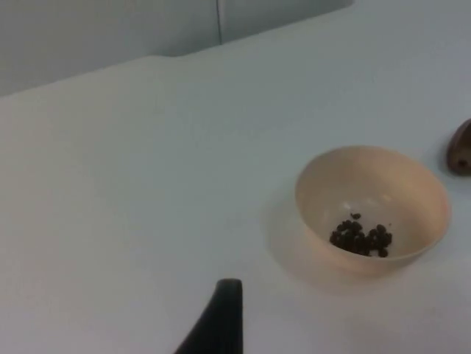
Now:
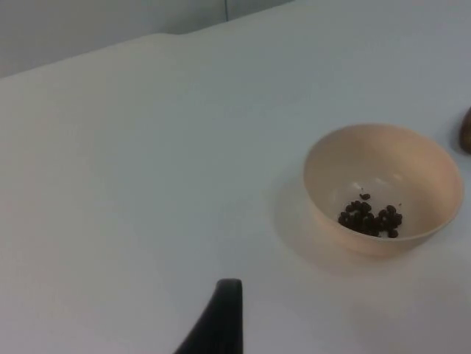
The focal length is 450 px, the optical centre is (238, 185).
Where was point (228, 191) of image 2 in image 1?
[222, 209]
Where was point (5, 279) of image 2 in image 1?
out of view
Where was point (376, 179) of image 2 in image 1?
[366, 199]
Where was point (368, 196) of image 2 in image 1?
[358, 216]
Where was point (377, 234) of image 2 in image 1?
[368, 253]
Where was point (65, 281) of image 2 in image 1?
[59, 298]
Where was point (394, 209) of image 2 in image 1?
[384, 228]
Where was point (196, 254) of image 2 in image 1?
[189, 272]
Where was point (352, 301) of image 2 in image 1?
[343, 319]
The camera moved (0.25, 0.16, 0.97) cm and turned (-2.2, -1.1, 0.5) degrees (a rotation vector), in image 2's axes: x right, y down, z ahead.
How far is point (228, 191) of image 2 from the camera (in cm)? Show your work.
In image 1: (222, 209)
Lens distortion: small
With the camera's turn undone = (222, 209) rotated by (2.2, 1.1, -0.5) degrees = (231, 192)
Parallax in x = 231 − 228 = 3 px, too small to triangulate
Depth by eye ≈ 51.6 cm
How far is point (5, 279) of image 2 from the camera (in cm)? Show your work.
In image 1: out of view, so can't triangulate
Depth by eye ≈ 45.6 cm
